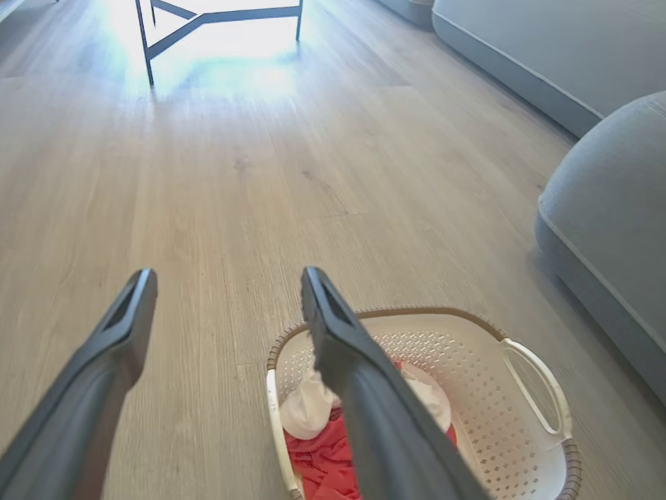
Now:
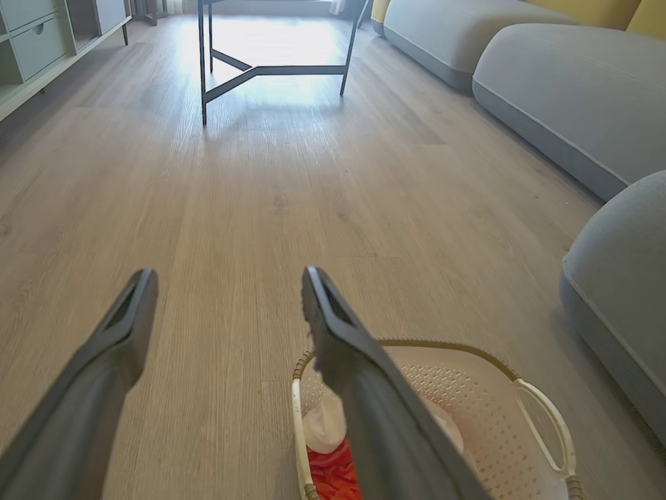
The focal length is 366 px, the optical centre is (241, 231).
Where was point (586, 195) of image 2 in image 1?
[554, 128]
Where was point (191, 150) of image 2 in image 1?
[139, 115]
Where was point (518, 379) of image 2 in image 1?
[505, 339]
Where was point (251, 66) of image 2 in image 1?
[197, 14]
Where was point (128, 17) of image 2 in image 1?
out of view
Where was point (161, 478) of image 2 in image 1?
[138, 486]
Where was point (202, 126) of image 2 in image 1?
[149, 86]
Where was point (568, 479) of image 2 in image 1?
[565, 443]
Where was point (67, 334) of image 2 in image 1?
[18, 340]
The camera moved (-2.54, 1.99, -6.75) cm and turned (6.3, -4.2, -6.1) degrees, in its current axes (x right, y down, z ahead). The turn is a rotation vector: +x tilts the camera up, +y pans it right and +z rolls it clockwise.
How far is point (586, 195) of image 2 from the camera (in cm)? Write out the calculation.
Same point in image 1: (554, 128)
Lens distortion: too large to triangulate
Depth ≈ 106.0 cm
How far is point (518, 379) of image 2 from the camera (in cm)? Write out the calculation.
Same point in image 1: (505, 339)
Lens distortion: too large to triangulate
Depth ≈ 44.5 cm
